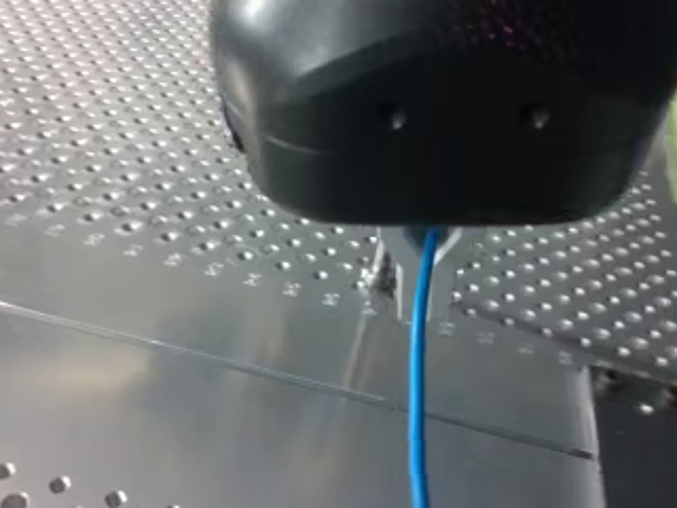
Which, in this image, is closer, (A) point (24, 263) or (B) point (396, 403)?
(B) point (396, 403)

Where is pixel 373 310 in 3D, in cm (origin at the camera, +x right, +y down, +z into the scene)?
(1.7, 2.8, 31.7)

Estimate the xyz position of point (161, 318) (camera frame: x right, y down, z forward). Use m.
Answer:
(-0.079, 0.029, 0.293)

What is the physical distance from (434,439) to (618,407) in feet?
0.299

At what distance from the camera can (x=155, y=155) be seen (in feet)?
1.281

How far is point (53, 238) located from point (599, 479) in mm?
273

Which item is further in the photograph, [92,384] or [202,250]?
[202,250]

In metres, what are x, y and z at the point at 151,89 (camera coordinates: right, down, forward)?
(-0.127, -0.112, 0.452)

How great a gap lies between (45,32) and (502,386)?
0.417 m

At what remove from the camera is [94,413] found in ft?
0.824

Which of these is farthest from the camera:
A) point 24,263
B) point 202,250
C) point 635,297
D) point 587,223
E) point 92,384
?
point 587,223

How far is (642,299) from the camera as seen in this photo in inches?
14.02

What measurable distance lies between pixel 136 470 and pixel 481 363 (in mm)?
157

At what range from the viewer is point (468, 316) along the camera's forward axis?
324mm

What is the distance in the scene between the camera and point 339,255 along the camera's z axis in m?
0.345

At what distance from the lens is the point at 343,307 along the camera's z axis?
1.036ft

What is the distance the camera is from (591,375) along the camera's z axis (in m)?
0.298

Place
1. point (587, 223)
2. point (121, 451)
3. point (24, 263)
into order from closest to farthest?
1. point (121, 451)
2. point (24, 263)
3. point (587, 223)

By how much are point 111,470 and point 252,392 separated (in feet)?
0.199

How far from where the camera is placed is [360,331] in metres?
0.305

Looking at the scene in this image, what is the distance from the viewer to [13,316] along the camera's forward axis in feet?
0.926

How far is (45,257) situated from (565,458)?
253mm

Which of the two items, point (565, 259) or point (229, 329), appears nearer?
point (229, 329)
